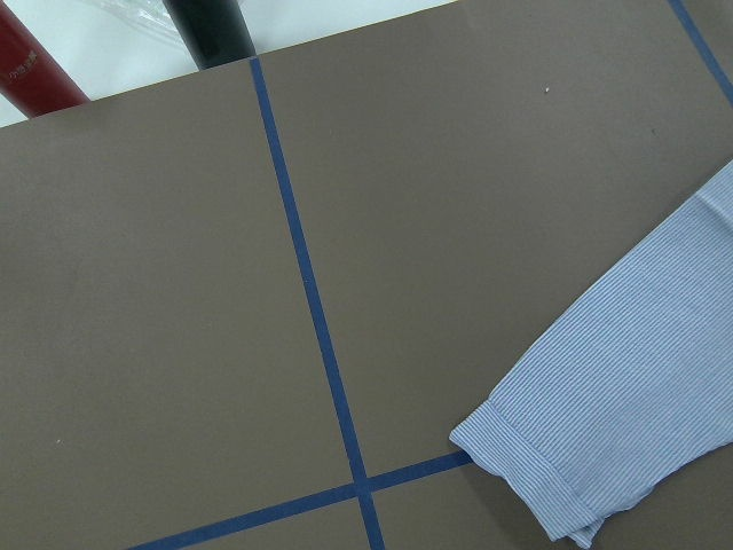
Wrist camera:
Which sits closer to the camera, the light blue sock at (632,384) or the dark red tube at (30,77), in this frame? light blue sock
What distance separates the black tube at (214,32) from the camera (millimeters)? 557
